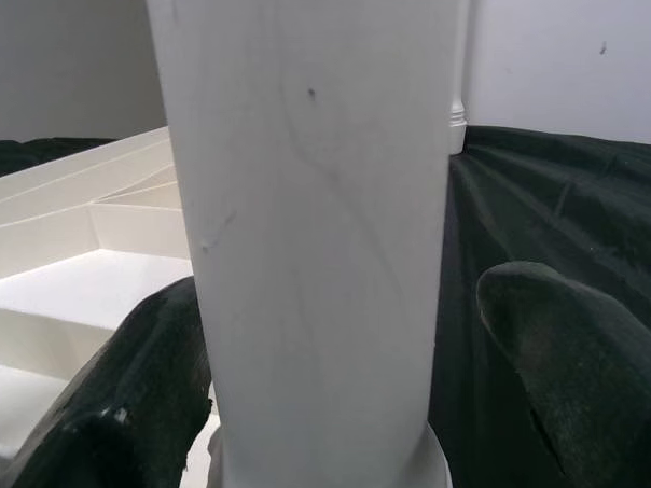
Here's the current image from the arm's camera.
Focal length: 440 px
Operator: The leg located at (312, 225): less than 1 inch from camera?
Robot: No.
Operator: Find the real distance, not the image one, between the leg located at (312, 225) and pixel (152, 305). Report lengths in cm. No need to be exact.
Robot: Roughly 4 centimeters.
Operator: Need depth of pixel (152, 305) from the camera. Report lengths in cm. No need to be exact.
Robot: Roughly 7 centimeters.
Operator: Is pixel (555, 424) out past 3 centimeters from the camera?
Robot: Yes.
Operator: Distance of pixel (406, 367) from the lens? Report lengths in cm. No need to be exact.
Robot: Roughly 7 centimeters.
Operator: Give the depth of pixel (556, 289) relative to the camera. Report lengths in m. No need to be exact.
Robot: Roughly 0.08 meters.
